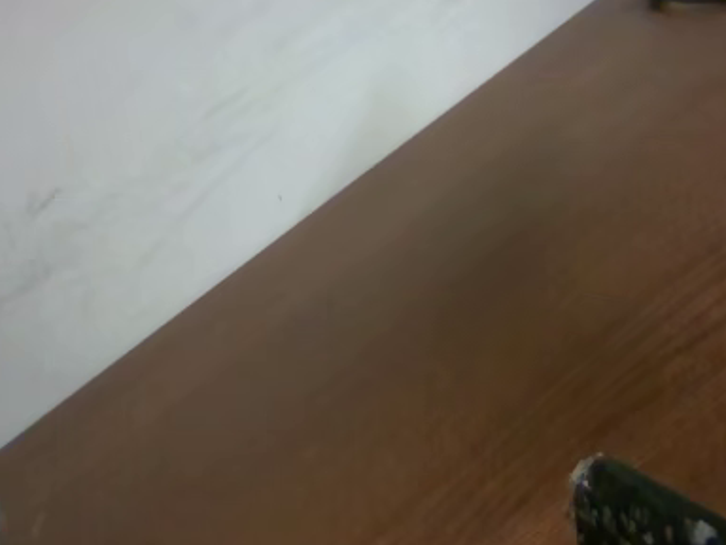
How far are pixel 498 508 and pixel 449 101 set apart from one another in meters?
0.490

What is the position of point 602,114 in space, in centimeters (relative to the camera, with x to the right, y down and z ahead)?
(18.7, -12.5, 50.5)

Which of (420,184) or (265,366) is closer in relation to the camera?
(265,366)

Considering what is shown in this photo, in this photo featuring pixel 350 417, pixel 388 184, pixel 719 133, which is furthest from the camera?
pixel 388 184

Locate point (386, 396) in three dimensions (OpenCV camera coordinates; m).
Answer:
(0.013, 0.075, 0.375)

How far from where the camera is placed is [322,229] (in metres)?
0.606

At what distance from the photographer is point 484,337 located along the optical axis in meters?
0.373

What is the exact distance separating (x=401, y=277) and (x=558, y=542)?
9.53 inches

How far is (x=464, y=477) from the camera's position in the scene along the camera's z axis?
0.304 metres

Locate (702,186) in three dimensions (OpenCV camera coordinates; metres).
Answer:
(0.197, -0.051, 0.380)

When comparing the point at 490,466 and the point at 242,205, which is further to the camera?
the point at 242,205

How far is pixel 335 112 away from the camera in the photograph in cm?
63.0

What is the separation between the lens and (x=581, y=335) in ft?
1.110

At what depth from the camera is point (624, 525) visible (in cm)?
8.9

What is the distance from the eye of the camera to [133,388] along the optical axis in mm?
553

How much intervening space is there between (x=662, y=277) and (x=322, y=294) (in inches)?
10.05

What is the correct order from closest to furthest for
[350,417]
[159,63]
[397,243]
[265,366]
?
[350,417] < [265,366] < [397,243] < [159,63]

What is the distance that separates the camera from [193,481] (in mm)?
403

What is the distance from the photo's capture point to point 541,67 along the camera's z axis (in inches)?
25.23

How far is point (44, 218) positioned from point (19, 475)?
9.40 inches

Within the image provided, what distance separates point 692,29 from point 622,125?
138 mm

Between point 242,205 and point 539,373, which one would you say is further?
point 242,205

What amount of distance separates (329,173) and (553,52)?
261mm
